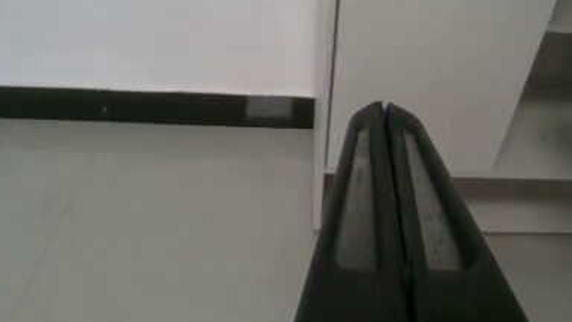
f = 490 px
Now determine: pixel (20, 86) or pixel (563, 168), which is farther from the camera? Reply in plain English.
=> Pixel (20, 86), it's more distant.
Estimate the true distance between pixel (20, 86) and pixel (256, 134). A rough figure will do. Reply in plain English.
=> I'd say 392 millimeters.
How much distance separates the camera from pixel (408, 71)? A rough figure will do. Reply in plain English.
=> The camera is 526 millimeters from pixel (408, 71).
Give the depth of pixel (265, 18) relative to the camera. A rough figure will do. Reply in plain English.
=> Pixel (265, 18) sits about 756 millimeters away.
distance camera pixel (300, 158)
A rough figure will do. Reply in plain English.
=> That's 811 millimeters.
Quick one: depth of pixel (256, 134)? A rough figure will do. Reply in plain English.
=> Approximately 846 millimeters.
